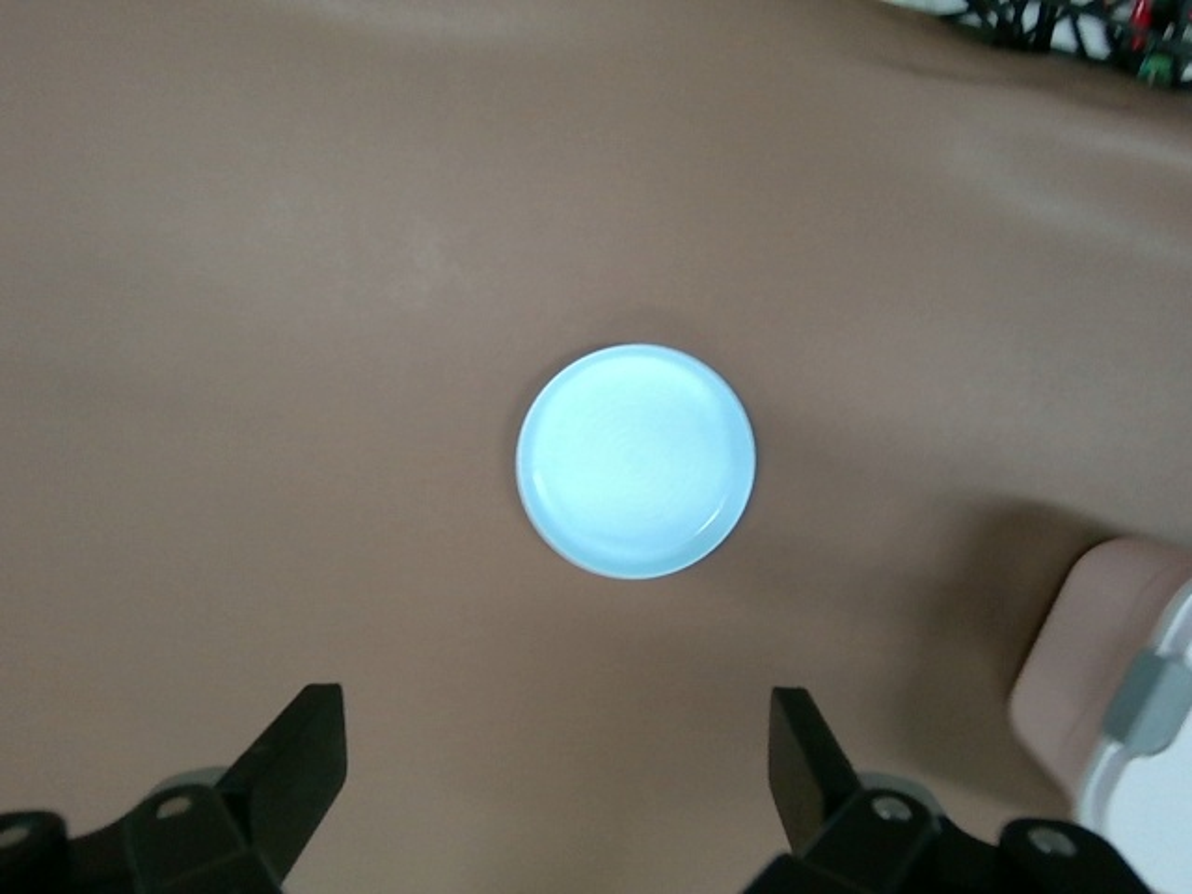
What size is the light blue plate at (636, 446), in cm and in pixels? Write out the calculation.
Actual span ≈ 18.8 cm
Opposite edges: (516, 461), (755, 461)
Span in pixels = 755 − 516 = 239 px
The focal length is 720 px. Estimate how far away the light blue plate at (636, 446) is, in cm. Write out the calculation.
Depth = focal length × actual span / span in pixels = 720 × 18.8 / 239 = 56.6 cm
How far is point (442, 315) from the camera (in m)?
0.570
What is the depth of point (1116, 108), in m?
0.548
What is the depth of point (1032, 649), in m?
0.603
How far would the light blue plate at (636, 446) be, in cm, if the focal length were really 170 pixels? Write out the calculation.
Depth = focal length × actual span / span in pixels = 170 × 18.8 / 239 = 13.4 cm
